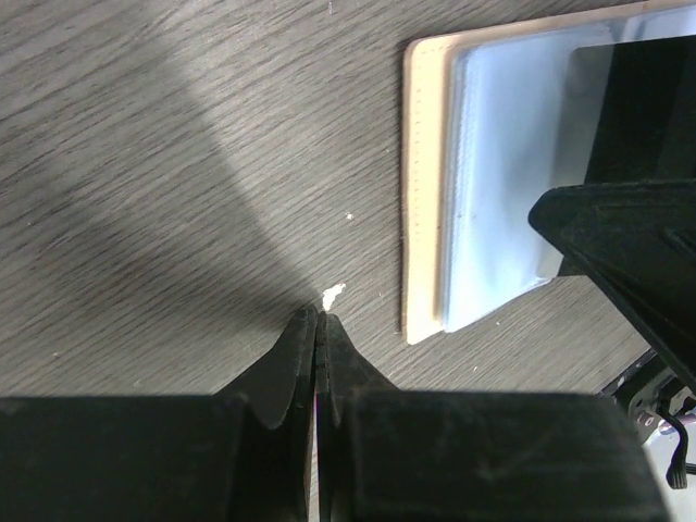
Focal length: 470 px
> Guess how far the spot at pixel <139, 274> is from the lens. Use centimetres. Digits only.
12
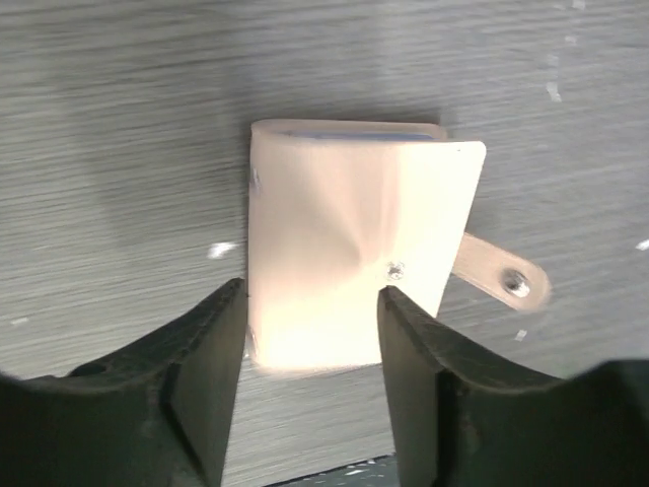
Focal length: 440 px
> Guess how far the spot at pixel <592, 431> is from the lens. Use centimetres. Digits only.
4
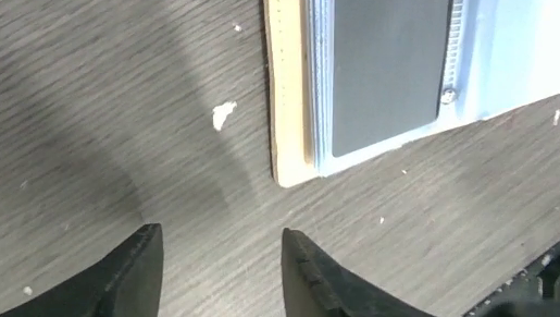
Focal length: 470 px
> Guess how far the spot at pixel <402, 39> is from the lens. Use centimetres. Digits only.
17
